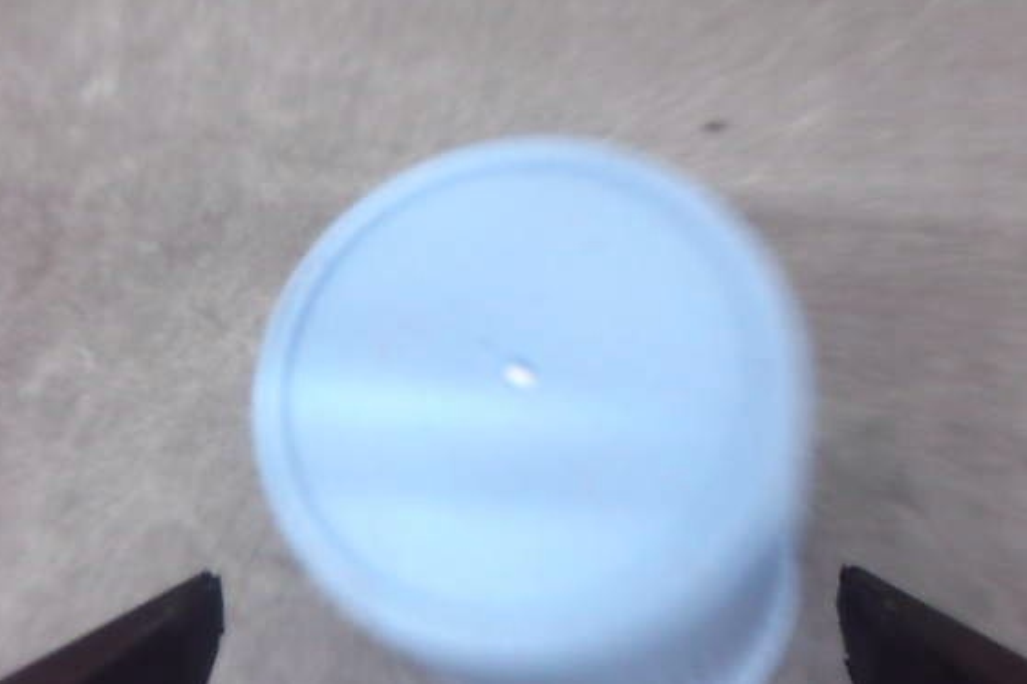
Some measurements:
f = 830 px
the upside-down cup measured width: 55 millimetres
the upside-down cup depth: 80 millimetres
